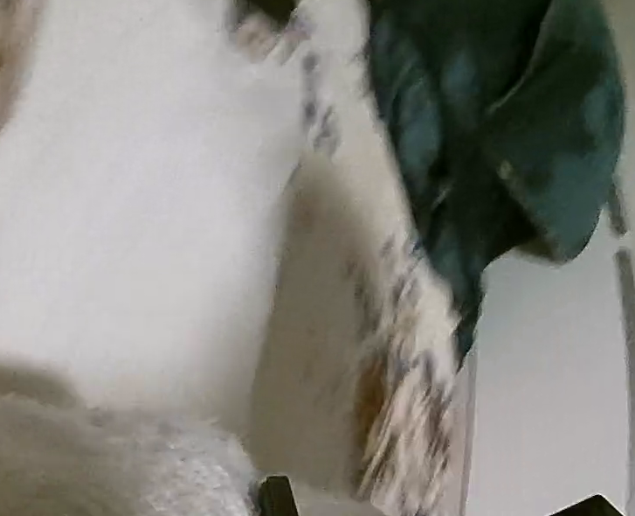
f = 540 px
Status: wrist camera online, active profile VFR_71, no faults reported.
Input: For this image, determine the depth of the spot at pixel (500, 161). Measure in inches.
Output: 33.1
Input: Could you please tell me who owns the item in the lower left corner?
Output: I'm sorry, but I can't tell who owns it from the photo.
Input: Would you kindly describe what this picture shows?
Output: A slightly blurry close-up shows a draped dark teal fabric, a cream furry material with dark markings and a fluffy greyish item against a pale surface, with dark gripper tips at the bottom edge.
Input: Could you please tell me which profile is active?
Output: VFR_71
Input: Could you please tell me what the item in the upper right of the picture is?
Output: It is a loosely draped piece of dark teal fabric, possibly a garment.
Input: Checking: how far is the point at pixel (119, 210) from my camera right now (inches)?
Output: 11.6
